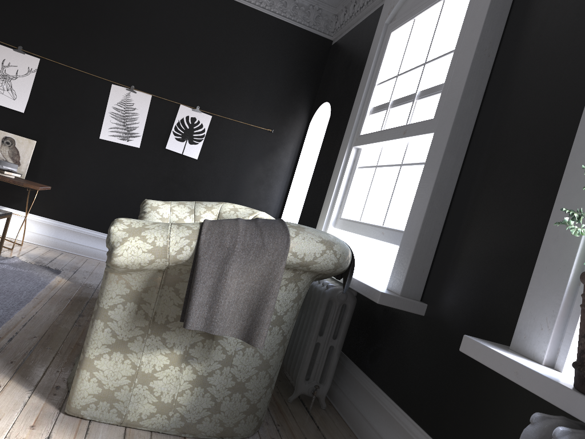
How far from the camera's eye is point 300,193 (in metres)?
6.58

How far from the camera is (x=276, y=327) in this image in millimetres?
2555

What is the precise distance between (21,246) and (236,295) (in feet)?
14.3

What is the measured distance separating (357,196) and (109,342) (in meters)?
2.46

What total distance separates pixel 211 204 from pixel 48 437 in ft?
9.18

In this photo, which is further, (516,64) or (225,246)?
(516,64)

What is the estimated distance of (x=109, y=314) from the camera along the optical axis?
228 centimetres

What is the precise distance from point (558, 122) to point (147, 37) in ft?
16.8

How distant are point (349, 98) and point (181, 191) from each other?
94.9 inches

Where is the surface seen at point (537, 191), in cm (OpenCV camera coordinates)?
(109, -17, 225)

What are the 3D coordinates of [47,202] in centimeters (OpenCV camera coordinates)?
(-287, -32, 593)

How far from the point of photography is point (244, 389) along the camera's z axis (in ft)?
8.24

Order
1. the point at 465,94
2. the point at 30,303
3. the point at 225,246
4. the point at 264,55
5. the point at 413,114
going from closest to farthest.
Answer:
the point at 225,246, the point at 465,94, the point at 413,114, the point at 30,303, the point at 264,55

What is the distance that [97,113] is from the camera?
5980 millimetres

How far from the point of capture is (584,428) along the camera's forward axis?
1.51 meters

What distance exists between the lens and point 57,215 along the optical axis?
5.98m

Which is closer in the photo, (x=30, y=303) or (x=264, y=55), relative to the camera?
(x=30, y=303)

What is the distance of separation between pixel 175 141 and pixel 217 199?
88 centimetres

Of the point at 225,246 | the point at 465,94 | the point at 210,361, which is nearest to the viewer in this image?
the point at 225,246

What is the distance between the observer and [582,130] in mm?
1912

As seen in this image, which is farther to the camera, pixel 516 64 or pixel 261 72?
pixel 261 72

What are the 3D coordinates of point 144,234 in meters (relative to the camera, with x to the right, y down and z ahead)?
(-0.61, 0.02, 2.10)

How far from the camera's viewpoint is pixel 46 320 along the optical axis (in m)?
3.45
